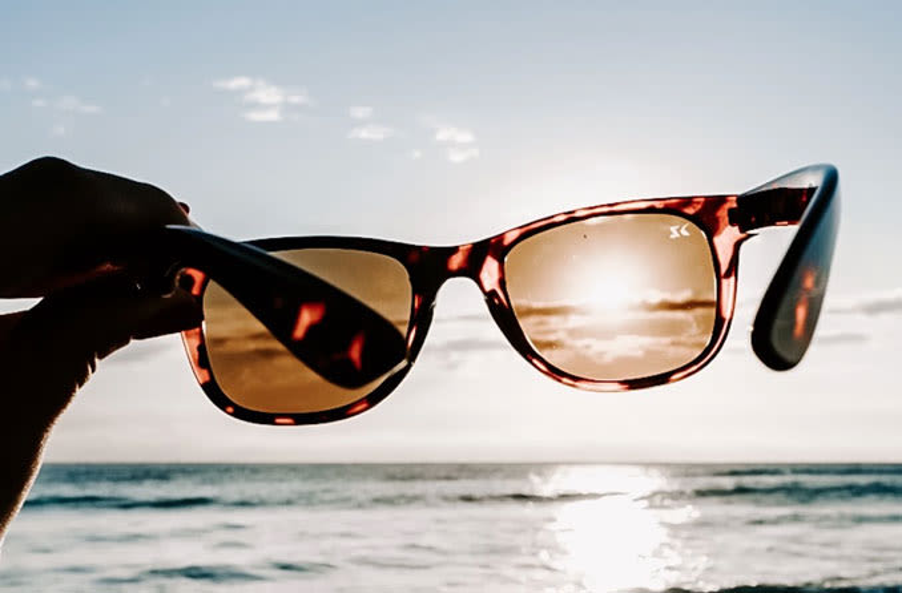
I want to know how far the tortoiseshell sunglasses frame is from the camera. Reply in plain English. About 43.4 cm from the camera.
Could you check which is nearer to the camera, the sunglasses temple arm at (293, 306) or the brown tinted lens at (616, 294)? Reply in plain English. I'd say the sunglasses temple arm.
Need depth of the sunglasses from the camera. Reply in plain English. It's roughly 44.5 cm from the lens.
